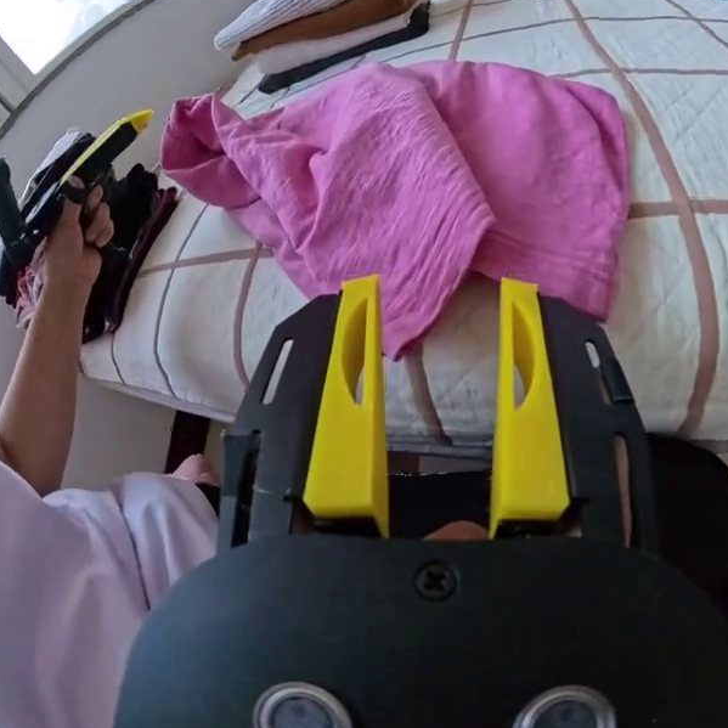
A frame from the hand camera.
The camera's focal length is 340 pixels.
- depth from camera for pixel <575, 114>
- 16.5 cm
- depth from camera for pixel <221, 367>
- 32.9 cm
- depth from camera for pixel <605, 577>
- 4.0 cm
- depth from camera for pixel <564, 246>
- 15.8 cm
